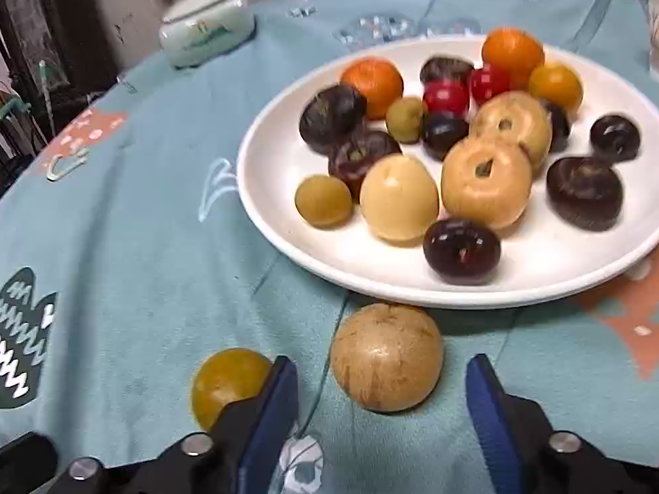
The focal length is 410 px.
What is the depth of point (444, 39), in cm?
29.4
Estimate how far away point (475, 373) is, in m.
0.113
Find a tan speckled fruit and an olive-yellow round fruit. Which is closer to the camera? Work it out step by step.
Tan speckled fruit: pixel (386, 356), depth ≈ 13.4 cm
Olive-yellow round fruit: pixel (397, 199), depth ≈ 18.0 cm
Comparison: 13.4 < 18.0
Closer: tan speckled fruit
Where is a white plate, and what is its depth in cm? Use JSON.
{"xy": [549, 260], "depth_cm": 17.7}
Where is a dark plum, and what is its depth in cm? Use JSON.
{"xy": [582, 185], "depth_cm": 17.6}
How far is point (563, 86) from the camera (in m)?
0.226
